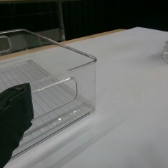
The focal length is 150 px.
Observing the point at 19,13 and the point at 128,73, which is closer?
the point at 128,73

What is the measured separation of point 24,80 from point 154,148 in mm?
253

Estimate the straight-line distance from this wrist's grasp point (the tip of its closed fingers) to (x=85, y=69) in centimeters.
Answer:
6.3

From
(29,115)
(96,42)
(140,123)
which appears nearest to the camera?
(29,115)

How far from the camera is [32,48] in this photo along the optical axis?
0.346 metres

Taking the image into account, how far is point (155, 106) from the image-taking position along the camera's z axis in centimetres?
21.9

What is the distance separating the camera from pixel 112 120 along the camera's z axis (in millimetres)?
200

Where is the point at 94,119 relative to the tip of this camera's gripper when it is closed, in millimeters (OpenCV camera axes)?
(-2, 40, 91)

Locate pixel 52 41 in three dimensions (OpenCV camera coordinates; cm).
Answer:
(-5.0, -6.9, 25.1)

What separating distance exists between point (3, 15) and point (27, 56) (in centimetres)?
155.4

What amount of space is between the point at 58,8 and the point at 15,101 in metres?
1.843

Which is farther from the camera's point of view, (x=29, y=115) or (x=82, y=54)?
(x=82, y=54)

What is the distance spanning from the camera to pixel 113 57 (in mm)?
387

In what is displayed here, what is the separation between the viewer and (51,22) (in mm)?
1893

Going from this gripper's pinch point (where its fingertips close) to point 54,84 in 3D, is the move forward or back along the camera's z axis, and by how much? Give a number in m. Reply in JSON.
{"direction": "forward", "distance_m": 0.038}

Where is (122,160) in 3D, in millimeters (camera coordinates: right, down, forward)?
(39, 78, 152)

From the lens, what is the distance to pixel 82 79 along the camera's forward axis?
0.173 m

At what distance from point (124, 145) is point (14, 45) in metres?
0.322

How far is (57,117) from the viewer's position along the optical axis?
0.175m

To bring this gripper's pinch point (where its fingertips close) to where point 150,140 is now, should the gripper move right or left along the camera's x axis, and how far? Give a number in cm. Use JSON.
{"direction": "right", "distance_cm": 6.1}

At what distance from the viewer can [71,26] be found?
6.615ft

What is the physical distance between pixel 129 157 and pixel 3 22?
1863 mm

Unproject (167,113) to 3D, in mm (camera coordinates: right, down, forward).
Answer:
(118, 41, 207)

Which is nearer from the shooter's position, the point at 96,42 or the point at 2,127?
the point at 2,127

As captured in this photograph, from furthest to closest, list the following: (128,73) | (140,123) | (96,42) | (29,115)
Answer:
(96,42) > (128,73) > (140,123) > (29,115)

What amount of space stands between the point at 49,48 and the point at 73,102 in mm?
136

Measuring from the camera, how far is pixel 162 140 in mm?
170
